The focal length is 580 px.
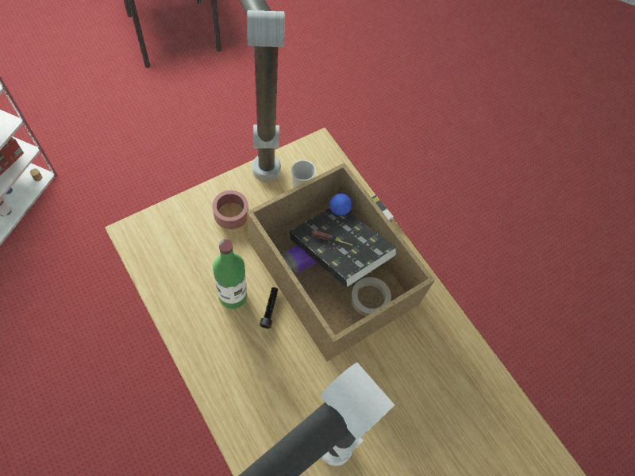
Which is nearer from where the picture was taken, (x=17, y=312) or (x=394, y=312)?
(x=394, y=312)

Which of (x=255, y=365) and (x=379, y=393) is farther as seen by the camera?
(x=255, y=365)

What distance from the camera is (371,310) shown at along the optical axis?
1.53 m

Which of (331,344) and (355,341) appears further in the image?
(355,341)

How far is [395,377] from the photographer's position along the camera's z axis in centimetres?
148.4

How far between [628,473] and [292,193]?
1.80 meters

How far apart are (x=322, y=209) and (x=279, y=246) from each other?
17.4 centimetres

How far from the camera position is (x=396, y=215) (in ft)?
8.89

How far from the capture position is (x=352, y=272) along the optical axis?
142.5 centimetres

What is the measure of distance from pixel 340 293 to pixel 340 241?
0.16 meters

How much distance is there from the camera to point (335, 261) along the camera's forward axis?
1460 millimetres

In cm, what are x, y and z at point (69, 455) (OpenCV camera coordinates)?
(-90.9, 79.8, 213.6)

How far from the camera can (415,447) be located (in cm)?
140.8

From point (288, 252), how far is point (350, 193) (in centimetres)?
23.8

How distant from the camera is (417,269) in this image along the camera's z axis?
145.7 centimetres

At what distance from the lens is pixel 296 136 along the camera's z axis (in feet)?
9.43

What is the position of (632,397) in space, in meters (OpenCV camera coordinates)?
(1.294, 0.658, 2.397)
